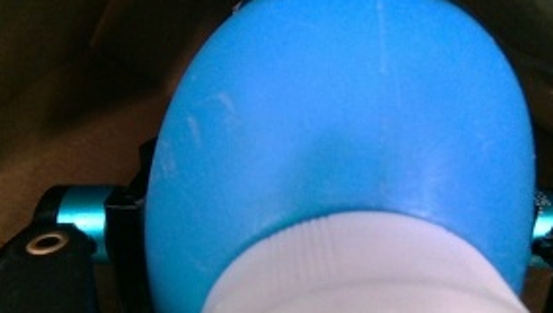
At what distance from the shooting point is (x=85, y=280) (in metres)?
0.074

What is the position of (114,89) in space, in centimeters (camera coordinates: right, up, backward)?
(-7.5, 3.1, -19.2)

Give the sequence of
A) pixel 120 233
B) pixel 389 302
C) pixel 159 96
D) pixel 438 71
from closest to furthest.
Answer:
pixel 389 302 → pixel 438 71 → pixel 120 233 → pixel 159 96

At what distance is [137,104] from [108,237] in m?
0.113

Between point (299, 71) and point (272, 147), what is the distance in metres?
0.014

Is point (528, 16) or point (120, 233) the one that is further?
point (120, 233)

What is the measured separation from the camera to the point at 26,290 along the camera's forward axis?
0.232ft

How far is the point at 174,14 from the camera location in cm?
21.5

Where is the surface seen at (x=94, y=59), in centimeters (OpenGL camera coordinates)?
(-8.8, 4.7, -20.2)

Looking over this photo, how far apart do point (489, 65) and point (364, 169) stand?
0.031 meters

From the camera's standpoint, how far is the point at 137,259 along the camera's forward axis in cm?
9.7

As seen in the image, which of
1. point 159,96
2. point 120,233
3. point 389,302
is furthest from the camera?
point 159,96

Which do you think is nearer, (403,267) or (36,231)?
(403,267)

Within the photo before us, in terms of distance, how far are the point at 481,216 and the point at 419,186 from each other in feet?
0.042

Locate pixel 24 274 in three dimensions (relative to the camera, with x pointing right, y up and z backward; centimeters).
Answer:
(-4.5, -2.1, -7.3)

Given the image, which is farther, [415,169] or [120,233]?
[120,233]

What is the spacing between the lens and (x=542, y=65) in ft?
0.252

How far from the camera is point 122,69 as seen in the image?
0.214m

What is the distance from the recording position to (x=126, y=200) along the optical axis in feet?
0.317

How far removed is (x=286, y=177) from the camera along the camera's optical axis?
71 millimetres

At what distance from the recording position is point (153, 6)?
0.697 feet

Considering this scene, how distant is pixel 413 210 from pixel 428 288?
17 millimetres
